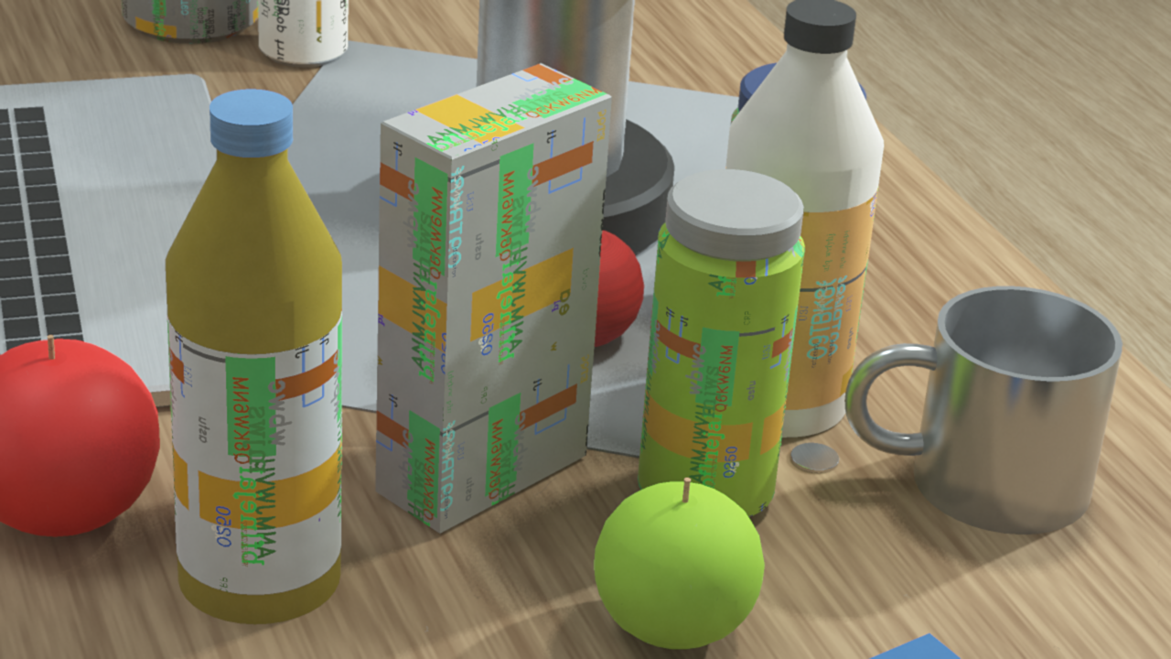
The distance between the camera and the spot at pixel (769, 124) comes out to 983 millimetres.
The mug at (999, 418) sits 968 millimetres from the camera.
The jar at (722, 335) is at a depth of 929 millimetres.
